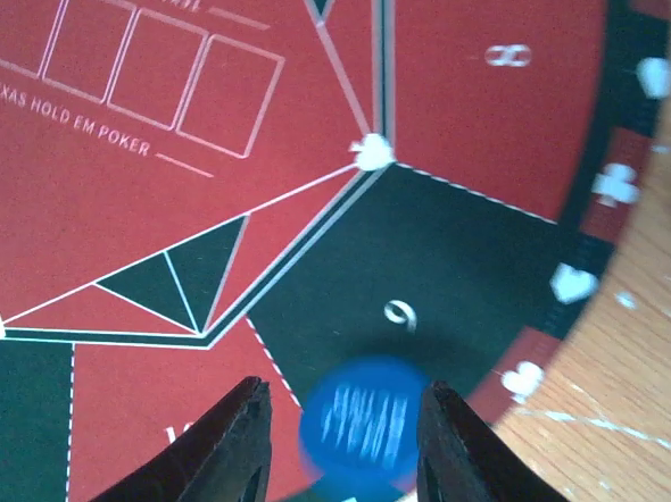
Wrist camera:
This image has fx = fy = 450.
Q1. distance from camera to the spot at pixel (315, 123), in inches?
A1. The depth is 7.4in.

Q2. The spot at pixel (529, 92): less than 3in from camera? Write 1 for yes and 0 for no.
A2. 0

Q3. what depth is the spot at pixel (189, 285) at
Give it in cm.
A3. It's 20.0cm away.

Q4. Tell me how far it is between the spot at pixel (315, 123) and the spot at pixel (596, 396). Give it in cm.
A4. Straight line: 15.8cm.

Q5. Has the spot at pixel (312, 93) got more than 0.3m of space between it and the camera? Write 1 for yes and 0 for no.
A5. 0

